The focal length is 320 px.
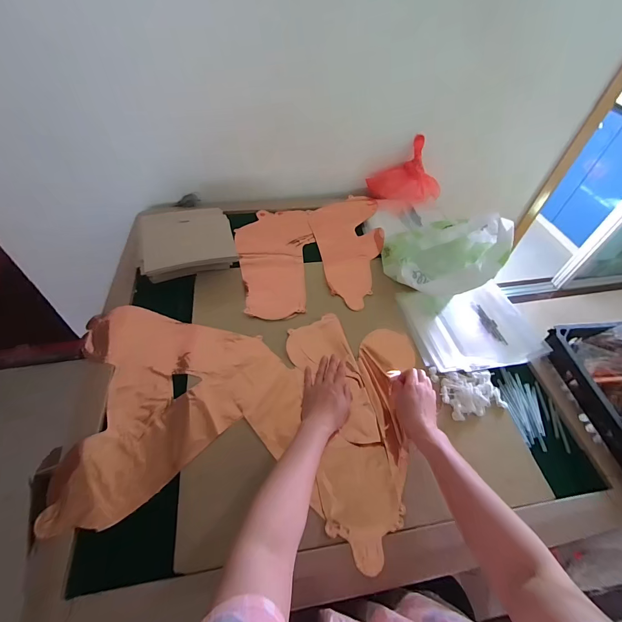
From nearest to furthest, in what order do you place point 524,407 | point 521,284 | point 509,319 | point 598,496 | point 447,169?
point 598,496
point 524,407
point 509,319
point 447,169
point 521,284

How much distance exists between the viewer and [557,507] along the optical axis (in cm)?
51.6

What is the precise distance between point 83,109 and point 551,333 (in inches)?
52.90

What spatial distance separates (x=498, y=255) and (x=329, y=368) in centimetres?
43.6

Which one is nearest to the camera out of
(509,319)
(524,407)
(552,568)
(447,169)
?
(552,568)

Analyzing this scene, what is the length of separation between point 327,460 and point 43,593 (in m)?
0.430

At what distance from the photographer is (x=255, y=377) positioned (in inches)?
25.00

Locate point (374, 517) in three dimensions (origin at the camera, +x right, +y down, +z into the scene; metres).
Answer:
(0.096, 0.316, 0.495)

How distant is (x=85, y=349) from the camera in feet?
2.097

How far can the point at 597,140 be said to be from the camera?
193.5cm

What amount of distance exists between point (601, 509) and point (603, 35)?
115.3 cm

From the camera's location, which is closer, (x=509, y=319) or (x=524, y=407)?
(x=524, y=407)

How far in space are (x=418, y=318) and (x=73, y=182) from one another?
3.624ft

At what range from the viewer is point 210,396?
60.0 centimetres

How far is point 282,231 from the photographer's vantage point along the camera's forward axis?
923mm

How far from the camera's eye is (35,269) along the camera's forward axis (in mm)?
1039

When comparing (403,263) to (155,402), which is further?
(403,263)

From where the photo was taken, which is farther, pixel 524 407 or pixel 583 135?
pixel 583 135

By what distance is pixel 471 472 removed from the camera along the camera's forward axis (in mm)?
461

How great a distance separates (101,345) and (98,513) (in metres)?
0.310

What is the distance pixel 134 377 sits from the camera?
61.2cm

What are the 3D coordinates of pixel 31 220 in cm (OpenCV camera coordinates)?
(-84.4, -27.4, 97.8)

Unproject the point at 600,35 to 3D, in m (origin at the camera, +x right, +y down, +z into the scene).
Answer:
(0.773, -0.735, 0.865)
